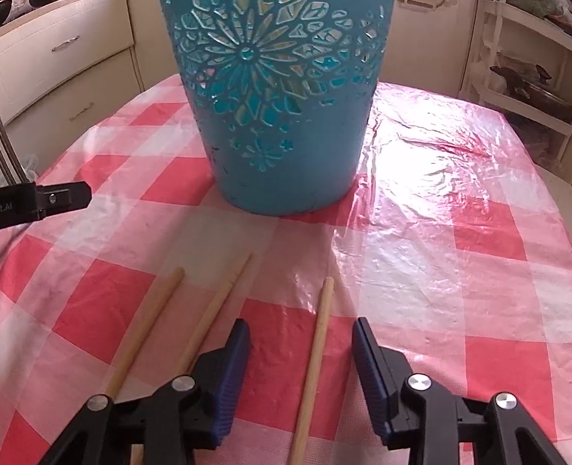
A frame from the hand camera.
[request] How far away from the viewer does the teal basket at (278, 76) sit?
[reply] 113 mm
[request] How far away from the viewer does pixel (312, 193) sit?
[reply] 171 mm
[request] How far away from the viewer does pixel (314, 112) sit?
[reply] 129 mm
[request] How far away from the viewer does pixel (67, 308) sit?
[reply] 139 mm
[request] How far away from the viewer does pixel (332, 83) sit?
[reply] 119 mm
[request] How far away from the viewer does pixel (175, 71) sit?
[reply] 1192 mm
